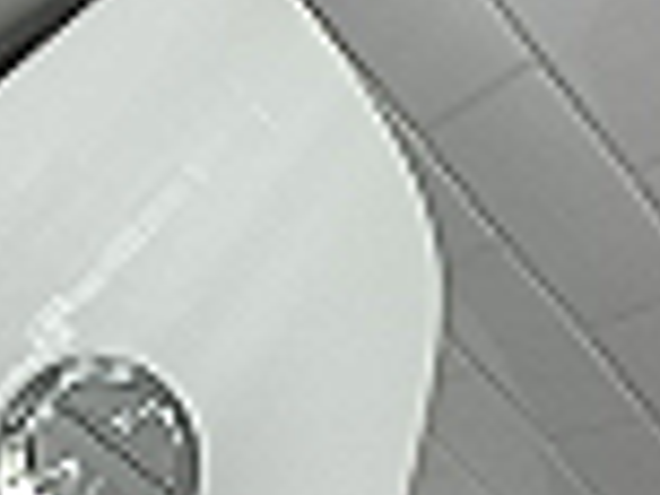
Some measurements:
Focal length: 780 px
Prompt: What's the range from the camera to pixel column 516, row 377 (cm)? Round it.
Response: Roughly 52 centimetres from the viewpoint.

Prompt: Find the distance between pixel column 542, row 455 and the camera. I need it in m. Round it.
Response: That's 0.55 metres.

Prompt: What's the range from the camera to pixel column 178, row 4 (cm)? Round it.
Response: Estimated at 32 centimetres.

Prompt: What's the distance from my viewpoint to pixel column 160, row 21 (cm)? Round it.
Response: 31 centimetres.

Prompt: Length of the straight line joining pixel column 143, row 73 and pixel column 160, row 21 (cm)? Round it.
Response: The distance is about 3 centimetres.

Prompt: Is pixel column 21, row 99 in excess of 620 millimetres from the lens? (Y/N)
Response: N

